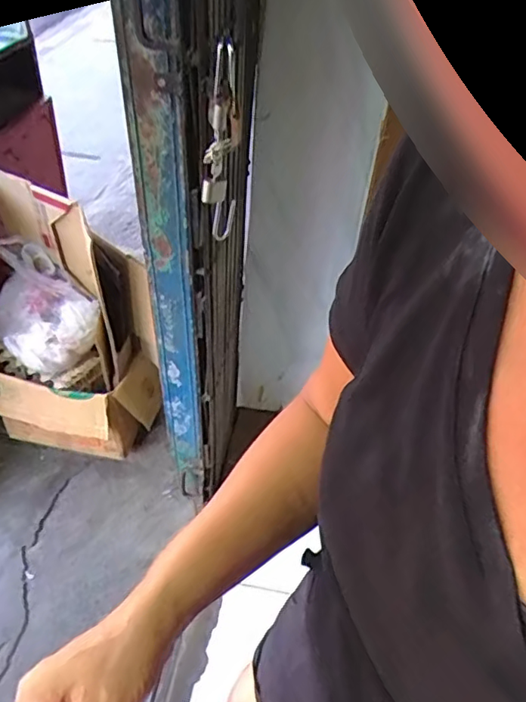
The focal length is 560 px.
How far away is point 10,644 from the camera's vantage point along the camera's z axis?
1.29 meters

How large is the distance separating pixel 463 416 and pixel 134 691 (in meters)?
0.26

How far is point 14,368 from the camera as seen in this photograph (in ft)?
4.83

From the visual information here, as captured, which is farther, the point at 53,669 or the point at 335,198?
the point at 335,198

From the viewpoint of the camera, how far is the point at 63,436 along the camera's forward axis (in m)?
1.45

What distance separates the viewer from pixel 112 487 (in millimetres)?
1599

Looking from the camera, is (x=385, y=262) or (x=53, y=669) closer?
(x=385, y=262)

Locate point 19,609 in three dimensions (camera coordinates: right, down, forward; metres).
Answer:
(-0.588, 0.623, 1.342)

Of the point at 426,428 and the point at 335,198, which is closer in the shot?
the point at 426,428

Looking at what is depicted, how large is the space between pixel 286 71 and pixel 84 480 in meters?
1.20

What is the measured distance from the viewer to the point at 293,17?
102.3cm

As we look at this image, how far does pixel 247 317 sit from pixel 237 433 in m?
0.41

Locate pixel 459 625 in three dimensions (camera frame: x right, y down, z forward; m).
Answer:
(0.082, 0.115, 0.232)

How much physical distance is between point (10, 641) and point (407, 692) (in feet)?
4.32

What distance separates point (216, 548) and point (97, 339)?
107.4cm

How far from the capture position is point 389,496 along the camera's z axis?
26.8cm

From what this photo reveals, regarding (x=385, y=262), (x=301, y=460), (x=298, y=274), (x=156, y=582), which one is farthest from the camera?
(x=298, y=274)

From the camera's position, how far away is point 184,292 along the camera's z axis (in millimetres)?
1025

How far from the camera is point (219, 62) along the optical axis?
70.9 cm

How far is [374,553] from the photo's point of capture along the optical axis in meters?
0.28

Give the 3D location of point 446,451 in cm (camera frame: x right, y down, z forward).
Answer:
(7.8, 4.3, 23.7)

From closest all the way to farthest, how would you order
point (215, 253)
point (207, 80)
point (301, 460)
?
point (301, 460) → point (207, 80) → point (215, 253)

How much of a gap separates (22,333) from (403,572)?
4.220 ft
